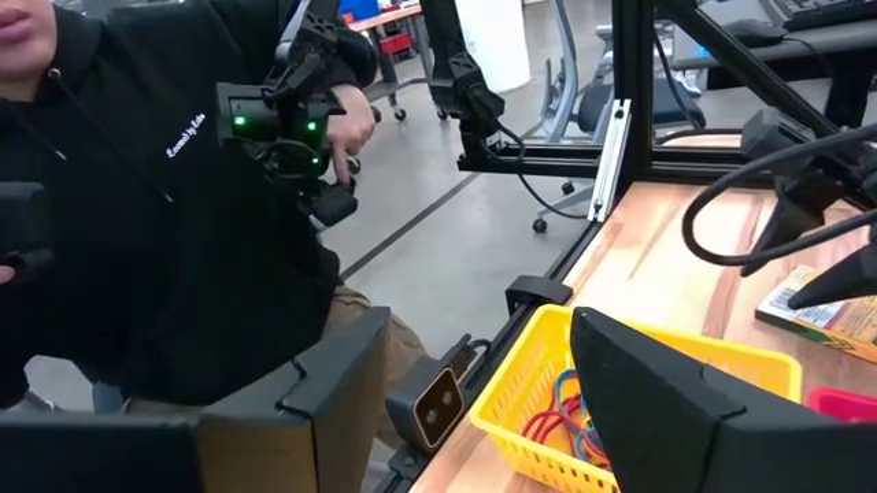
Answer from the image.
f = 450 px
- need to line up on the box at 839,323, how much each way
Measure in metres.
= 0.279 right; 0.108 down
- Along the approach direction, how far is the box at 839,323 past the fingertips (metres)? Just the number.
= 0.184
